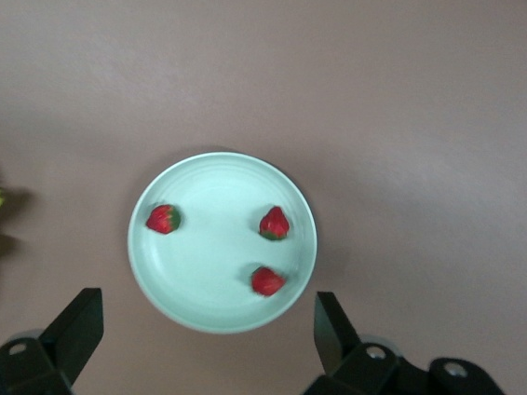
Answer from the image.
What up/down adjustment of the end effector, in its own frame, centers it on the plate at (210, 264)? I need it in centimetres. 5.9 centimetres down
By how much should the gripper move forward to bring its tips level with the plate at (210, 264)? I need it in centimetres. around 23.8 centimetres
